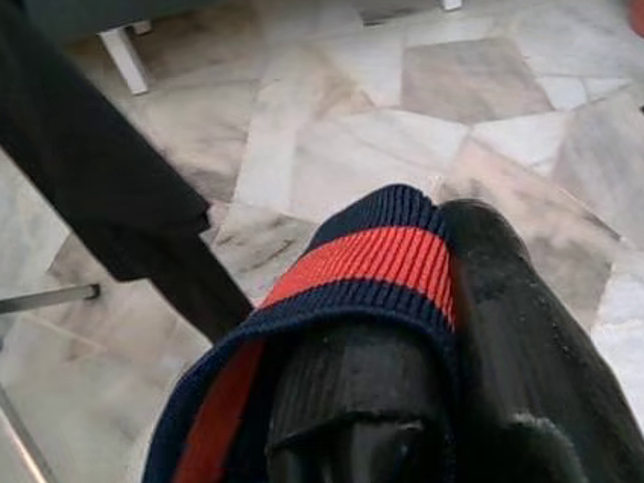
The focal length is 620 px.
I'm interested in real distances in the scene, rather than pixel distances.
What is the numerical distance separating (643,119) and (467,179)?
336mm

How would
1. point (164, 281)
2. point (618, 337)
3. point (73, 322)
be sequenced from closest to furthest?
point (164, 281) → point (618, 337) → point (73, 322)

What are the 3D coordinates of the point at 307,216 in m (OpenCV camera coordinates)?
(-0.023, -0.046, 1.106)

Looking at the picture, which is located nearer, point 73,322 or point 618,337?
point 618,337

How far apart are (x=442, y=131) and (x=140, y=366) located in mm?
678

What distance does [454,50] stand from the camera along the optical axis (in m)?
1.283

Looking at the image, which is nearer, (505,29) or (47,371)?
(47,371)

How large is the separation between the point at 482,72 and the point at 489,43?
92 millimetres

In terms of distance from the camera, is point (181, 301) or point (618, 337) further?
point (618, 337)

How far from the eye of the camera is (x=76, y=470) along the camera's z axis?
920mm

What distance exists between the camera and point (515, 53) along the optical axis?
1.244 meters

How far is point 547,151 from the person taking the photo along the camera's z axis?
1081 mm

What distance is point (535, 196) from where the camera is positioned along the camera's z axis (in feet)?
3.379

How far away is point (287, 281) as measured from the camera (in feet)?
0.235

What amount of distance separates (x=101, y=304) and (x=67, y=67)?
2.513 feet

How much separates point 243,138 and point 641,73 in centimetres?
77.8

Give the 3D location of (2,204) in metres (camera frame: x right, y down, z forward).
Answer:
(-0.645, -0.076, 1.280)

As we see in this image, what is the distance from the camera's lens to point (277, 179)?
117.4cm

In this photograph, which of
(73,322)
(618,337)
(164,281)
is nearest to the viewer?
(164,281)

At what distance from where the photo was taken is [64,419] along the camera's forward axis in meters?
0.971

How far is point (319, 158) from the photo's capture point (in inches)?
46.56

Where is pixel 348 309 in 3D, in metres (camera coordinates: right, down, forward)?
(0.003, 0.007, 0.061)

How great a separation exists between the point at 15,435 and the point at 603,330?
798 mm
